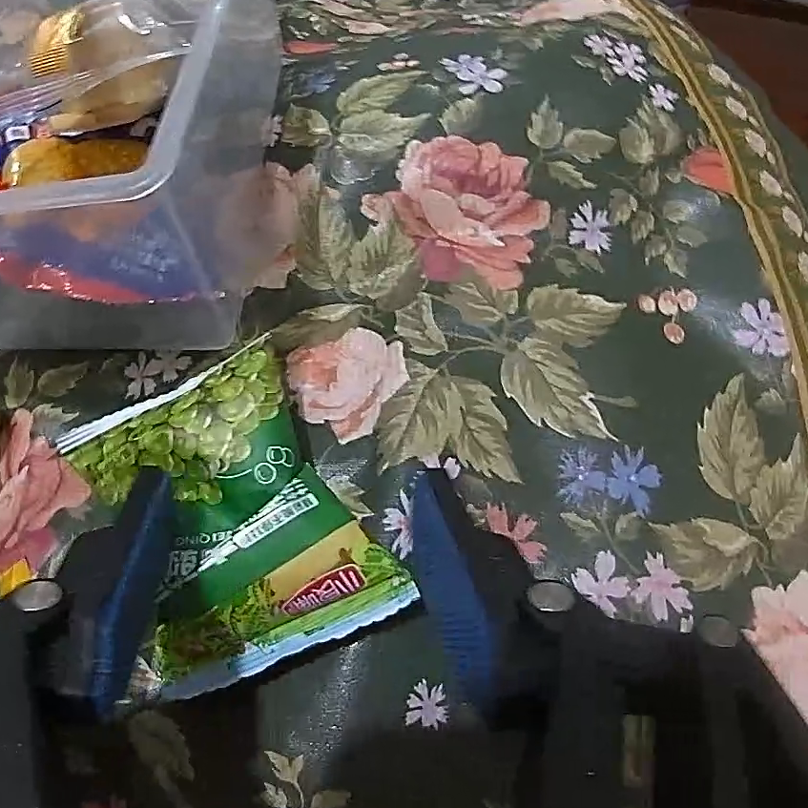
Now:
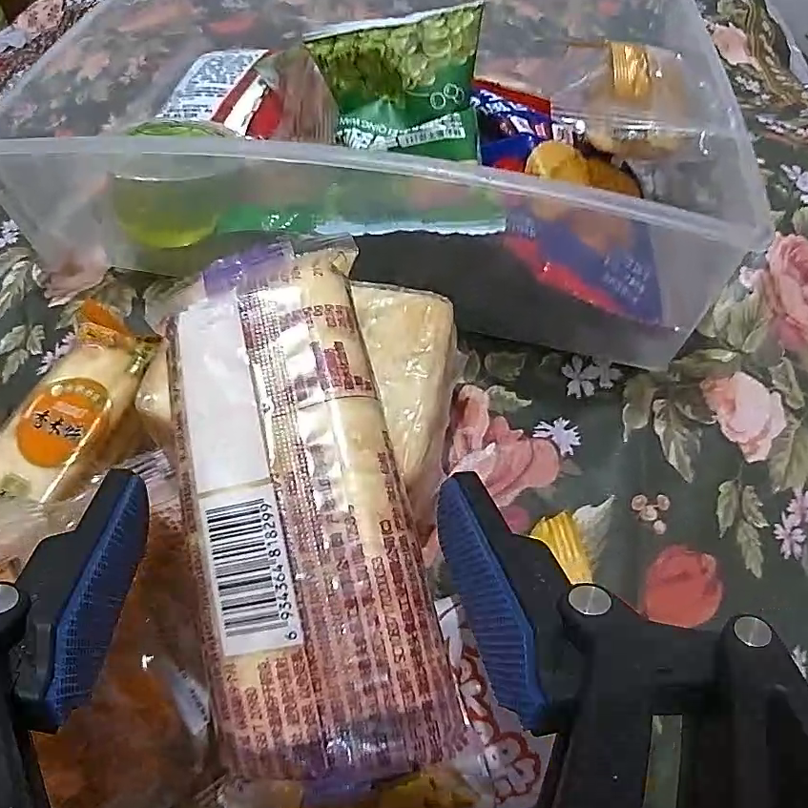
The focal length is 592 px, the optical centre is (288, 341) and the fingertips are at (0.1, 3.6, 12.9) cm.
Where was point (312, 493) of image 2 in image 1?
out of view
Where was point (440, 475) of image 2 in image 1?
out of view
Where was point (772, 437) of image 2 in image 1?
[382, 401]
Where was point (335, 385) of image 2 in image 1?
out of view
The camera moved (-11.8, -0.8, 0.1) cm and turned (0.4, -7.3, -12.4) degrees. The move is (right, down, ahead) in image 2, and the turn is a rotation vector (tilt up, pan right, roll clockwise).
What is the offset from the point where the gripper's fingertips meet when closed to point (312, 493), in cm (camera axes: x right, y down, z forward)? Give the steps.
Match in image 1: out of view, so can't triangulate
Depth ≈ 10.6 cm
Right of the camera = (x - centre x) * depth / focal length = (312 - 288) * 10.6 / 592 = 0.4 cm
Down from the camera = (y - centre y) * depth / focal length = (493 - 341) * 10.6 / 592 = 2.7 cm
Offset = (right, down, depth) - fingertips = (0.4, 2.7, 10.6) - (0.1, 3.6, 12.9) = (0.3, -0.9, -2.3) cm
Between the fingers? maybe
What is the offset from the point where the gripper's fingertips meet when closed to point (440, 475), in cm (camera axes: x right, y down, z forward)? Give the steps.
Match in image 1: out of view, so can't triangulate
Depth ≈ 14.4 cm
Right of the camera ≈ 3.8 cm
Down from the camera ≈ 3.4 cm
Offset = (right, down, depth) - fingertips = (3.8, 3.4, 14.4) - (0.1, 3.6, 12.9) = (3.7, -0.2, 1.5) cm
Between the fingers? maybe
